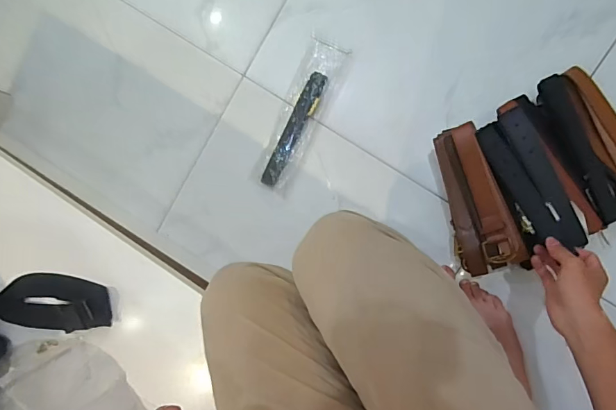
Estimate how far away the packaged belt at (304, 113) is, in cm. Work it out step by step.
Edges: (333, 44), (269, 188)
Real size: about 32.4 cm
Size in the image = sqrt((333 - 269)^2 + (188 - 44)^2) = 158 px
Focal length: about 400 px
Depth = focal length * real size / size in the image = 400 * 32.4 / 158 = 82.0 cm
